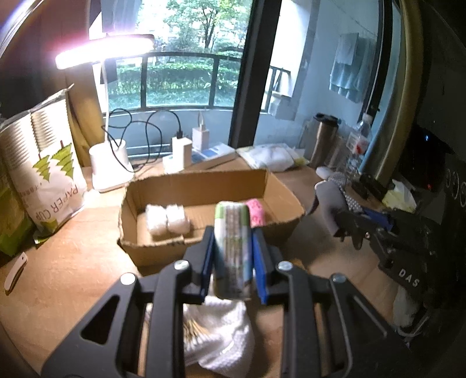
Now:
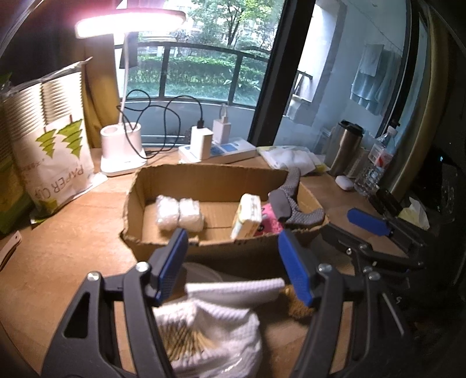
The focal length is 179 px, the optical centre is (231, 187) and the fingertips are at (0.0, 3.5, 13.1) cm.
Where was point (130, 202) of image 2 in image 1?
[123, 213]
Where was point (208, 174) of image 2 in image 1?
[190, 181]
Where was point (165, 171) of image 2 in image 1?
[151, 183]
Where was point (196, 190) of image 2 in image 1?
[181, 197]
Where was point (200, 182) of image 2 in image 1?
[183, 189]
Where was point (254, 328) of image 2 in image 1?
[241, 313]
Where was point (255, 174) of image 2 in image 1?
[234, 176]
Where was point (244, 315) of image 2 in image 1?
[231, 302]
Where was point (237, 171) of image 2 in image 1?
[217, 176]
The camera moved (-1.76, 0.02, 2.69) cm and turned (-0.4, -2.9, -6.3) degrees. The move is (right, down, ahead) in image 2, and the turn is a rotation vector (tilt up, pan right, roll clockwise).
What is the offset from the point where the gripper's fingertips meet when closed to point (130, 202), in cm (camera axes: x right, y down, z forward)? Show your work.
Match in image 1: (123, 213)
Lens distortion: too large to triangulate
Estimated depth ≈ 18.7 cm
Right of the camera ≈ -12.0 cm
Down from the camera ≈ 1.8 cm
Offset = (right, down, depth) − fingertips = (-12.0, 1.8, 18.7) − (0.0, 3.5, 13.1) = (-12.0, -1.7, 5.6) cm
Is that point where the fingertips would close? no
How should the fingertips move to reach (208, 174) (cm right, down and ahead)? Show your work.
Match in image 1: (190, 181)
Lens distortion: small
Without the rotation = (190, 181) rotated by (0.4, 2.9, 6.3) degrees = (200, 176)
Shift in x = 200 − 208 = -8 px, too small to triangulate
Estimated depth ≈ 27.3 cm
Right of the camera = (x − centre x) × depth / focal length = (208 − 231) × 27.3 / 179 = -3.5 cm
Down from the camera = (y − centre y) × depth / focal length = (174 − 187) × 27.3 / 179 = -2.0 cm
Offset = (right, down, depth) − fingertips = (-3.5, -2.0, 27.3) − (0.0, 3.5, 13.1) = (-3.5, -5.5, 14.2) cm
Is that point where the fingertips would close? no
